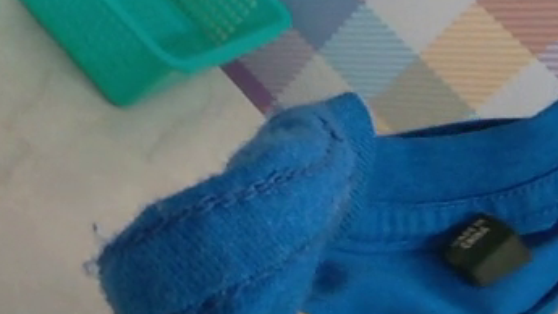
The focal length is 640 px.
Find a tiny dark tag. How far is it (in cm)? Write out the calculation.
Pixel: (486, 253)
Endpoints: (464, 230), (509, 274)
Apparent size = √((509 - 464)² + (274 - 230)²) = 63 px
Real size ≈ 1.6 cm
Depth = focal length × real size / apparent size = 640 × 1.6 / 63 = 16.3 cm
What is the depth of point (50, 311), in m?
0.444
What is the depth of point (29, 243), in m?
0.471
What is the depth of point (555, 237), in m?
0.165
